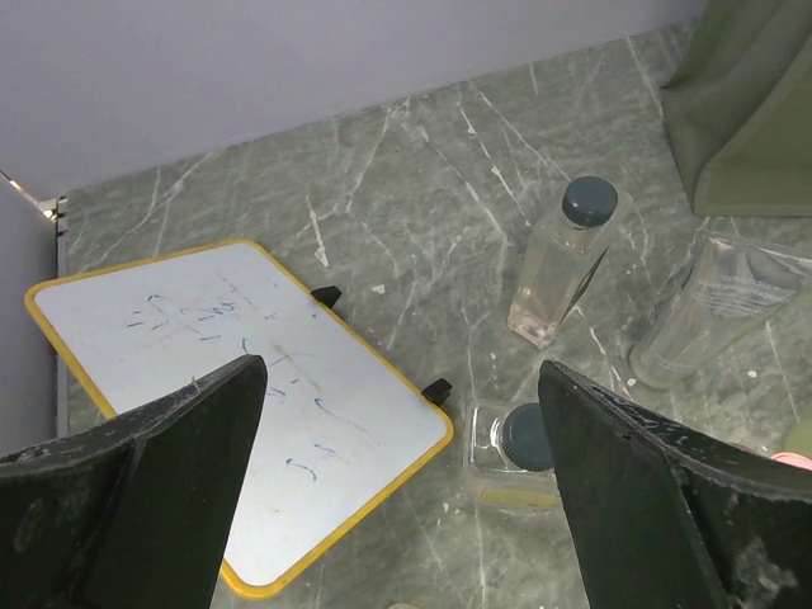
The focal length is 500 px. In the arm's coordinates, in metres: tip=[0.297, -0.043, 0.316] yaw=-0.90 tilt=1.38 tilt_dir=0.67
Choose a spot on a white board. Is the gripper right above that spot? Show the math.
White board: at (140, 329)
Going straight down, the gripper lands at: (425, 510)
Offset right in the picture ≈ -0.218 m
Offset up in the picture ≈ 0.116 m
Picture right, in the arm's axes = (cos(yaw), sin(yaw)) = (cos(-0.90), sin(-0.90)) = (0.622, -0.783)
Picture up, in the arm's axes = (-sin(yaw), cos(yaw)) = (0.783, 0.622)
Move = offset right · picture right + offset up · picture up = -0.218 · (0.622, -0.783) + 0.116 · (0.783, 0.622) = (-0.045, 0.243) m
Goal = tip + move = (0.297, -0.043) + (-0.045, 0.243) = (0.252, 0.200) m
Distance to move = √((-0.045)² + 0.243²) = 0.247 m
Lined up (within 0.02 m)? 0.247 ≥ 0.02, so no
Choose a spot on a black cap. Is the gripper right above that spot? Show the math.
Black cap: at (590, 197)
Going straight down, the gripper lands at: (425, 510)
Offset right in the picture ≈ 0.118 m
Offset up in the picture ≈ 0.176 m
Picture right, in the arm's axes = (cos(yaw), sin(yaw)) = (cos(-0.90), sin(-0.90)) = (0.622, -0.783)
Picture up, in the arm's axes = (-sin(yaw), cos(yaw)) = (0.783, 0.622)
Move = offset right · picture right + offset up · picture up = 0.118 · (0.622, -0.783) + 0.176 · (0.783, 0.622) = (0.211, 0.017) m
Goal = tip + move = (0.297, -0.043) + (0.211, 0.017) = (0.508, -0.026) m
Distance to move = √(0.211² + 0.017²) = 0.212 m
Lined up (within 0.02 m)? 0.212 ≥ 0.02, so no
